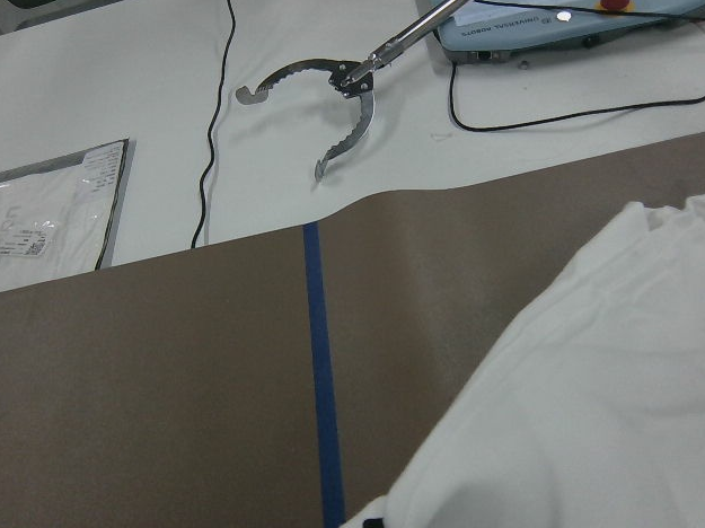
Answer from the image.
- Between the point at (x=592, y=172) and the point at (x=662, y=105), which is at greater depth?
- the point at (x=662, y=105)
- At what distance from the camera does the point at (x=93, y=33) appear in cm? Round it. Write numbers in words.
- eighty-two centimetres
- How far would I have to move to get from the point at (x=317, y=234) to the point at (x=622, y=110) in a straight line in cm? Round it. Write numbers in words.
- thirty-four centimetres
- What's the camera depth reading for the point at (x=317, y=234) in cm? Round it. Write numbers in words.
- thirty-three centimetres
